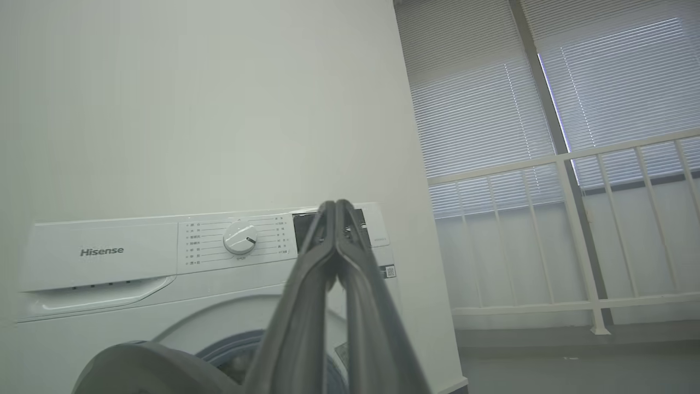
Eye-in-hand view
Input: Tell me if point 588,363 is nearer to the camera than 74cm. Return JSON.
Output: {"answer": false}
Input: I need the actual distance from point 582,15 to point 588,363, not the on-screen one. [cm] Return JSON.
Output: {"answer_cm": 203.8}
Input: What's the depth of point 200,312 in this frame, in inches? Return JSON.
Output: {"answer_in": 16.5}
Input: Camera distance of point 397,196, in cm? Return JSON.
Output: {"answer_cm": 125.7}
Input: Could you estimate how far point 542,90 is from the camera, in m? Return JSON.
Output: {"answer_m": 1.718}
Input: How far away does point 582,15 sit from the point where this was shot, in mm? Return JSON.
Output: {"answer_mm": 1611}
